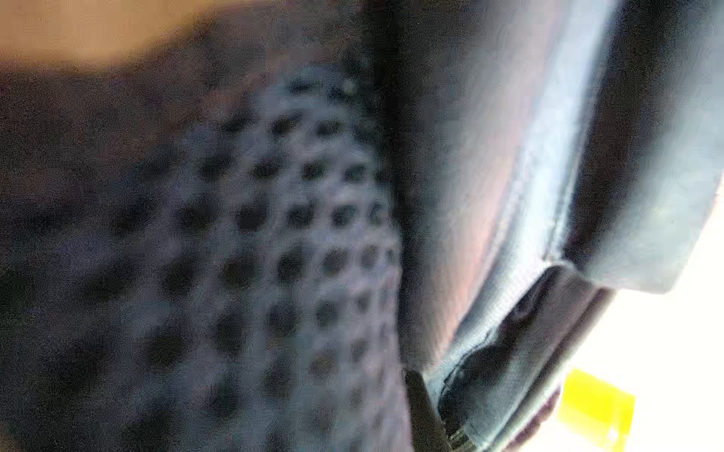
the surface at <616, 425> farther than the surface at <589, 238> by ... 31cm
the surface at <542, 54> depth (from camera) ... 5cm
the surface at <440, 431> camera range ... 6cm
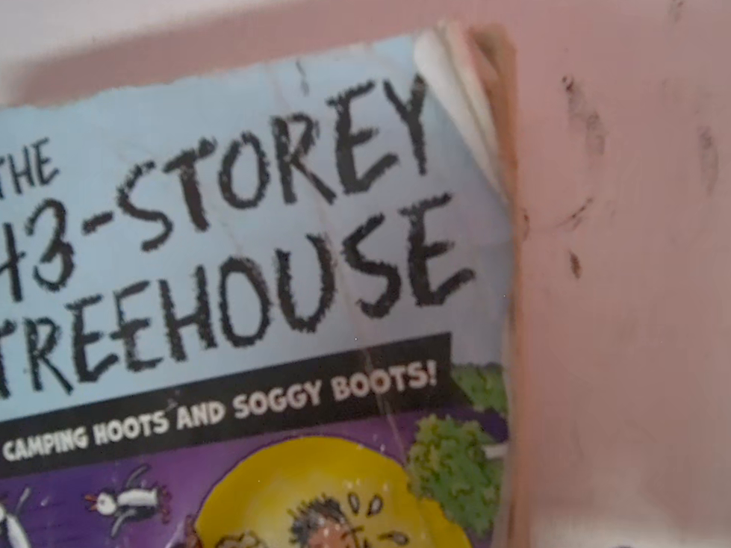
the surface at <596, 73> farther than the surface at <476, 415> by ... 2cm
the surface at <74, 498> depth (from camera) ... 11cm
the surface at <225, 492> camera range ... 10cm
